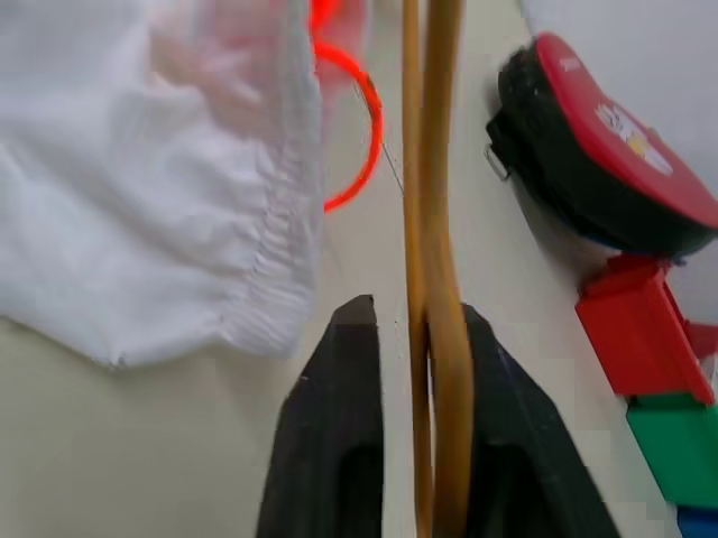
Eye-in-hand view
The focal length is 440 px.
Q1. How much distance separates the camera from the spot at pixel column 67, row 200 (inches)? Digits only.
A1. 5.5

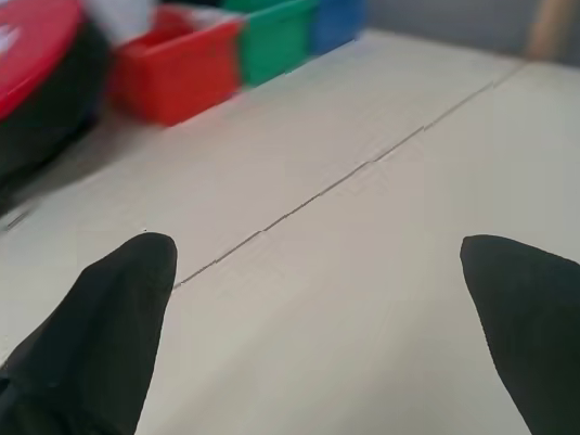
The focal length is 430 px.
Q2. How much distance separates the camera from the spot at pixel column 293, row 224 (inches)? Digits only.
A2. 11.6

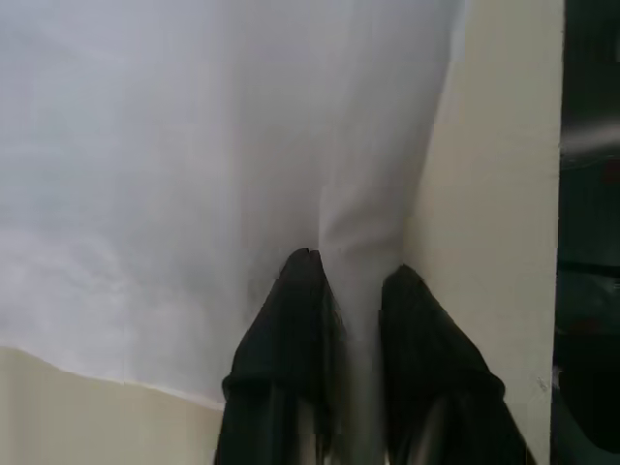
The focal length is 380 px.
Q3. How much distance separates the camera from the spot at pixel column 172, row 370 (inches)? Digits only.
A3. 3.8

